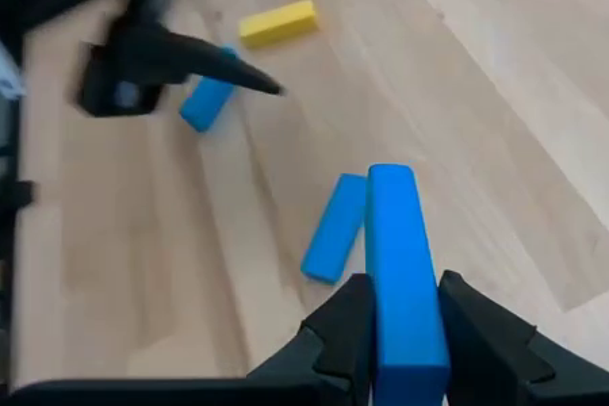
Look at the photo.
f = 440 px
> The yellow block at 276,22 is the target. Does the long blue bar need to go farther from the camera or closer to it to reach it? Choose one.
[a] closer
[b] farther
[b]
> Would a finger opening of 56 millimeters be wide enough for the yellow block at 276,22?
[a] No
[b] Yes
[b]
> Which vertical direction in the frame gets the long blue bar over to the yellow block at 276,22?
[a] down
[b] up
[b]
